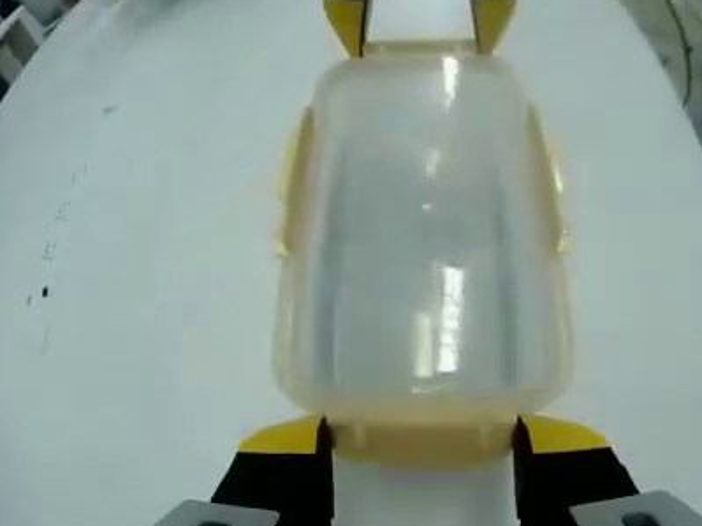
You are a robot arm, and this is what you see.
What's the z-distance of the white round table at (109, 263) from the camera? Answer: approximately 25.4 centimeters
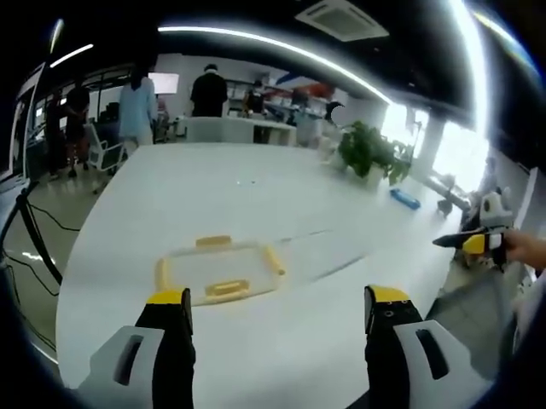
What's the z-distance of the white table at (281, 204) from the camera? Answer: approximately 48.5 centimeters
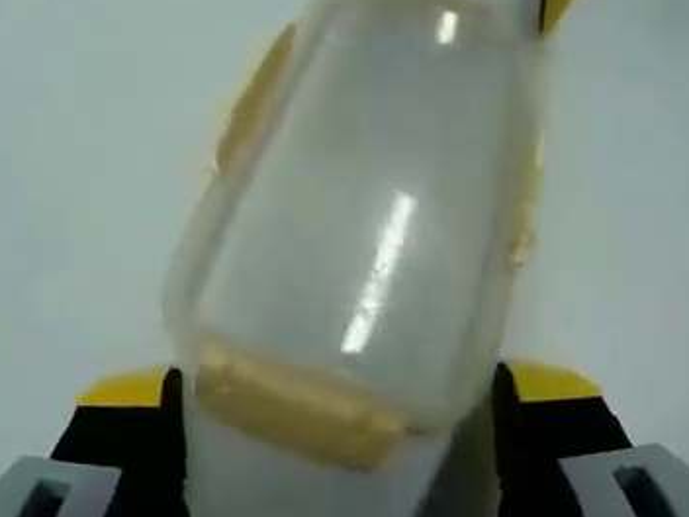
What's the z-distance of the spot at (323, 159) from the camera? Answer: approximately 14.9 centimeters
